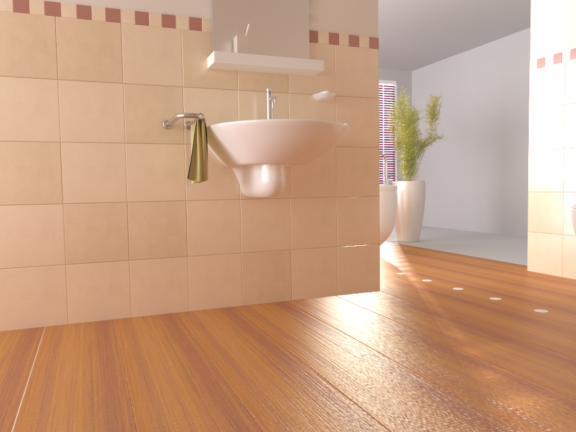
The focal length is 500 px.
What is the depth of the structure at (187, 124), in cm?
219.0
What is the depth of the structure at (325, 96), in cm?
256.9
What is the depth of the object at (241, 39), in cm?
236.2
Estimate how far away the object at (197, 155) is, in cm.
221.4
